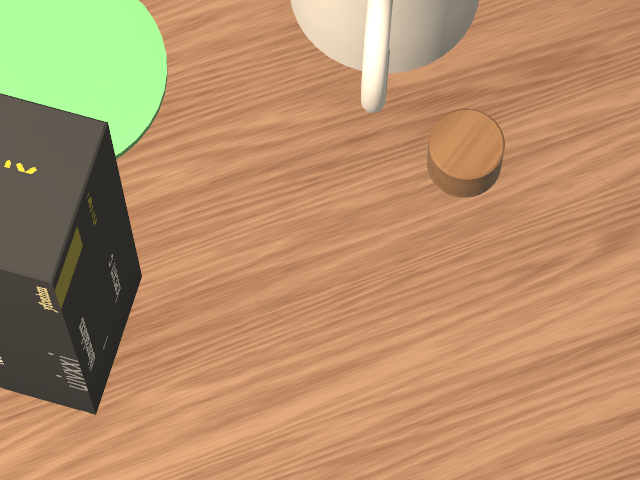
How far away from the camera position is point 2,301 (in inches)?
34.05

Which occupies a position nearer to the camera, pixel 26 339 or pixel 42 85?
pixel 26 339

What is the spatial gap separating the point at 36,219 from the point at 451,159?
0.225 m

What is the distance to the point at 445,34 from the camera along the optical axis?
101.7cm

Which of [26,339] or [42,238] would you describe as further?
[26,339]

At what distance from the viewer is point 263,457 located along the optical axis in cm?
97.8

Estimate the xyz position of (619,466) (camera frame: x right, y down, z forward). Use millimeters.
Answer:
(120, 91, 977)

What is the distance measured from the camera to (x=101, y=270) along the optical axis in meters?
0.909

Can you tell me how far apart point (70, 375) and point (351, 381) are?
12.1 centimetres

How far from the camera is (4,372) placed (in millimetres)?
961

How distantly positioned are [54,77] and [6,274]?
0.214 metres

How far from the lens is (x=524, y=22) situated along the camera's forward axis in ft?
3.420

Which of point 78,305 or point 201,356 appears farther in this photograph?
point 201,356

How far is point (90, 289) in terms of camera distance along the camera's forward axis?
2.945 ft

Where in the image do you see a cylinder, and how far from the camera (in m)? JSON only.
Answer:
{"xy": [465, 153], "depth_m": 0.998}

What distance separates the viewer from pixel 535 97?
103.1cm

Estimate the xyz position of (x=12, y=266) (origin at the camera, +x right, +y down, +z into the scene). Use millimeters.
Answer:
(-105, 9, 827)

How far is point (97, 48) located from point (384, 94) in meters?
0.139
